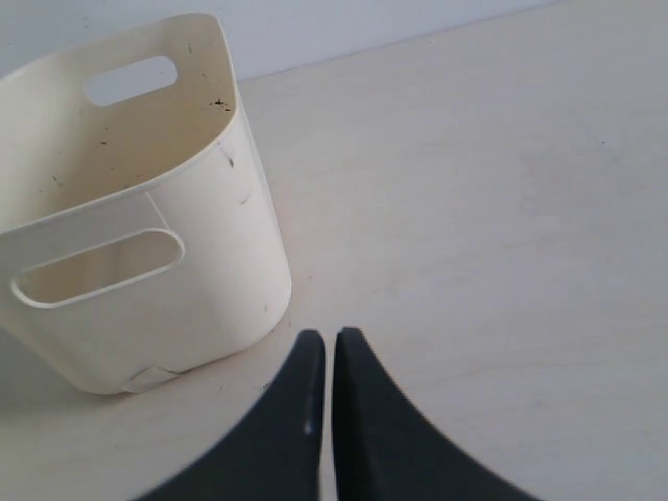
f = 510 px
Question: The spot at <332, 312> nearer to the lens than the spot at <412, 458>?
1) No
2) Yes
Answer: 1)

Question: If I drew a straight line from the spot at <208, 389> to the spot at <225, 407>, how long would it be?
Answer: 18mm

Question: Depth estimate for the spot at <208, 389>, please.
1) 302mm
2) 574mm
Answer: 1)

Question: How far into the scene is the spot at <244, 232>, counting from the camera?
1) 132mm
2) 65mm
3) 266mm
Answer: 3)

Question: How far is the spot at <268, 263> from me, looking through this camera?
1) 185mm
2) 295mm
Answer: 2)

